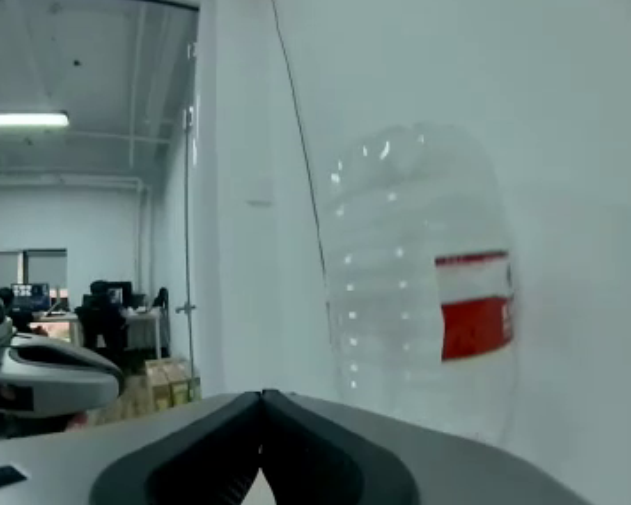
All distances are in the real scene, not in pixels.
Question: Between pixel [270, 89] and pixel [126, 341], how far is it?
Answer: It comes to 3.52 m.

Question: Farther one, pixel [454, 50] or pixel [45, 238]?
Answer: I'd go with pixel [45, 238].

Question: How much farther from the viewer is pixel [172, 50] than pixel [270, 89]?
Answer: Looks like 1.11 m.

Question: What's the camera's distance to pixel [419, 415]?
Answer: Roughly 0.28 m.

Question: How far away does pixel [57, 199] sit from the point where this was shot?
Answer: Estimated at 2.96 m.

